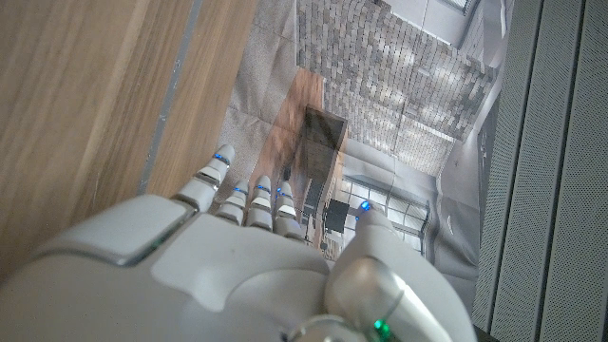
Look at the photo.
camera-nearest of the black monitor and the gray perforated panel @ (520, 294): The black monitor.
